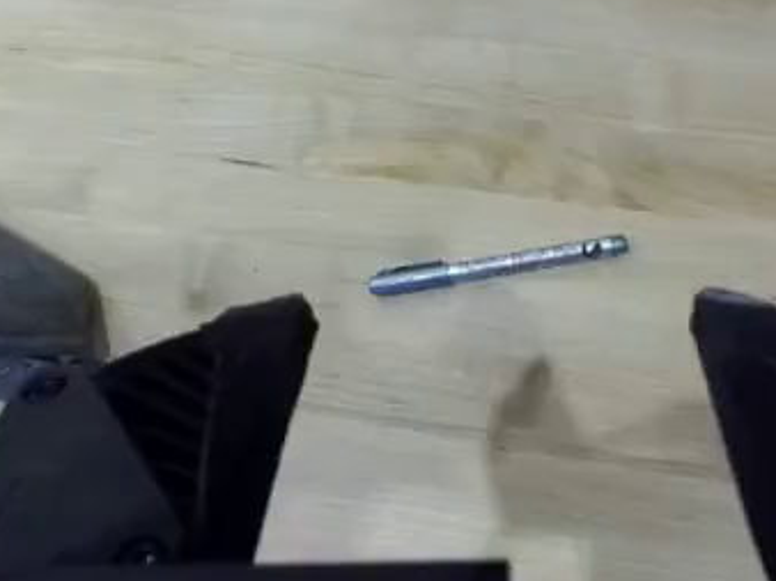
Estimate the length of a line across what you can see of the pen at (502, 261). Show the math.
Physical span ≈ 14.3 cm
Edge pixels: (367, 286), (627, 239)
Span in pixels = √((627 - 367)² + (286 - 239)²) = 264 px
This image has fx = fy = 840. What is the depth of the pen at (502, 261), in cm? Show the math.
Depth = focal length × physical span / span in pixels = 840 × 14.3 / 264 = 45.5 cm
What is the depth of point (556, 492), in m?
0.434
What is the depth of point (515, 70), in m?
0.487
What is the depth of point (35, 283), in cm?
45.1
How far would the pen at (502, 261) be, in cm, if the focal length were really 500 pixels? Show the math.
Depth = focal length × physical span / span in pixels = 500 × 14.3 / 264 = 27.1 cm
